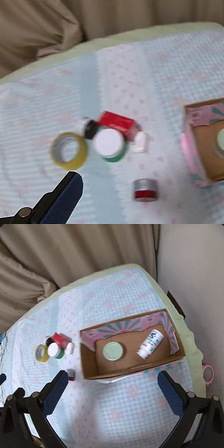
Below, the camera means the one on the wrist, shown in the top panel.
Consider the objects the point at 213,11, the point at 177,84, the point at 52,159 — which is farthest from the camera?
the point at 213,11

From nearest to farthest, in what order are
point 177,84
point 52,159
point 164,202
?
point 164,202 < point 52,159 < point 177,84

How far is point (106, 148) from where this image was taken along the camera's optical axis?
1.351 ft

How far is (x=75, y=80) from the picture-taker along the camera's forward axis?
2.059ft

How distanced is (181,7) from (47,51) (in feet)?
2.206

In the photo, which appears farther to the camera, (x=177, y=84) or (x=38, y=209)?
(x=177, y=84)

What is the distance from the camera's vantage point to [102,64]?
2.091 feet

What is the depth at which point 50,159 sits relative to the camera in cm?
48.0

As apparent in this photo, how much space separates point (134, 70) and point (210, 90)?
25.0 centimetres

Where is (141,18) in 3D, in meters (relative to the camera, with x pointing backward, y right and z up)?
(-0.752, 0.109, 0.429)

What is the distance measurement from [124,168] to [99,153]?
70mm

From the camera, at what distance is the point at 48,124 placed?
0.550 meters

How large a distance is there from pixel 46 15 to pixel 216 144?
0.784 metres

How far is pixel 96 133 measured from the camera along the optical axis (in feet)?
1.585

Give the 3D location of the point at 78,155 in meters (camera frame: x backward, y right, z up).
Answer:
(-0.436, -0.086, -0.104)

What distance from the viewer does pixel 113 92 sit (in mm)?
555

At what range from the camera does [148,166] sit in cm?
40.1

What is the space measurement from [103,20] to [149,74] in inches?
15.39

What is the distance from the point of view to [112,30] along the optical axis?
0.810 meters

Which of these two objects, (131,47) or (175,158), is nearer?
(175,158)

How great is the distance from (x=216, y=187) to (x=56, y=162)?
38.8 cm

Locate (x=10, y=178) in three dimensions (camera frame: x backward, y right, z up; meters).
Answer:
(-0.477, -0.328, -0.191)
